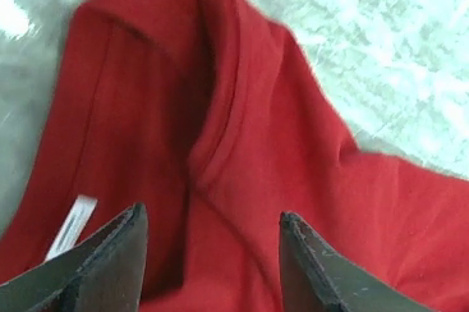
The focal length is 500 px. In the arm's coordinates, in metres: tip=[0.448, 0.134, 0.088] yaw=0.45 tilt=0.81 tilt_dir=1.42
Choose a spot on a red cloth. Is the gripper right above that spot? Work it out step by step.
Red cloth: pixel (192, 113)
Where the gripper would land: (138, 171)
Error right in the picture ≈ 0.023 m
Error up in the picture ≈ 0.023 m
Picture right, in the arm's axes = (cos(yaw), sin(yaw)) = (cos(0.45), sin(0.45)) = (0.900, 0.435)
Picture up, in the arm's axes = (-sin(yaw), cos(yaw)) = (-0.435, 0.900)
Move = error right × picture right + error up × picture up = 0.023 × (0.900, 0.435) + 0.023 × (-0.435, 0.900) = (0.011, 0.031) m
Goal = tip + move = (0.448, 0.134) + (0.011, 0.031) = (0.459, 0.165) m
Distance to move = √(0.011² + 0.031²) = 0.033 m
Lined up (within 0.02 m)? 0.033 ≥ 0.02, so no
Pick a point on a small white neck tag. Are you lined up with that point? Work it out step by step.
Small white neck tag: pixel (84, 206)
Where the gripper would land: (138, 171)
Error right in the picture ≈ -0.022 m
Error up in the picture ≈ -0.011 m
Picture right, in the arm's axes = (cos(yaw), sin(yaw)) = (cos(0.45), sin(0.45)) = (0.900, 0.435)
Picture up, in the arm's axes = (-sin(yaw), cos(yaw)) = (-0.435, 0.900)
Move = error right × picture right + error up × picture up = -0.022 × (0.900, 0.435) + (-0.011) × (-0.435, 0.900) = (-0.015, -0.019) m
Goal = tip + move = (0.448, 0.134) + (-0.015, -0.019) = (0.433, 0.115) m
Distance to move = √((-0.015)² + (-0.019)²) = 0.024 m
Lined up (within 0.02 m)? 0.024 ≥ 0.02, so no
